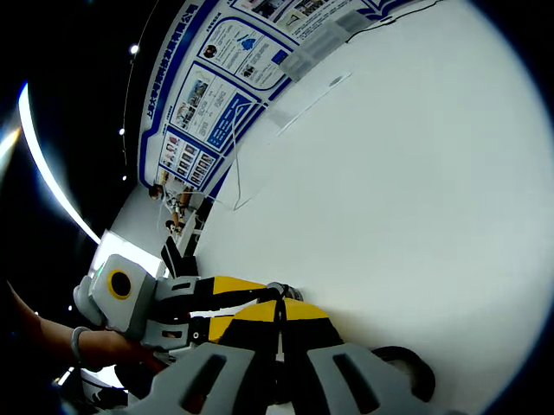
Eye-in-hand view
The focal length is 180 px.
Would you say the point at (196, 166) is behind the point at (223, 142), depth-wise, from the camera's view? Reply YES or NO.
YES.
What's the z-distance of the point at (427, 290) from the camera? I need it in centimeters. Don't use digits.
Seven centimetres.
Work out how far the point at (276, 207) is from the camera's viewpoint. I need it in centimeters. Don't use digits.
Twenty-five centimetres.
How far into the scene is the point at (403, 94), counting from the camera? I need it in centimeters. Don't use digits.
Fourteen centimetres.
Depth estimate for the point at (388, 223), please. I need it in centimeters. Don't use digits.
Eleven centimetres.
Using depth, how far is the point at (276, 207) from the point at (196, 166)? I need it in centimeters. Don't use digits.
Three hundred twenty-nine centimetres.
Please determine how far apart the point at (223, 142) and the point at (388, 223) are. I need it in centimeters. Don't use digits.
Two hundred eighty-four centimetres.
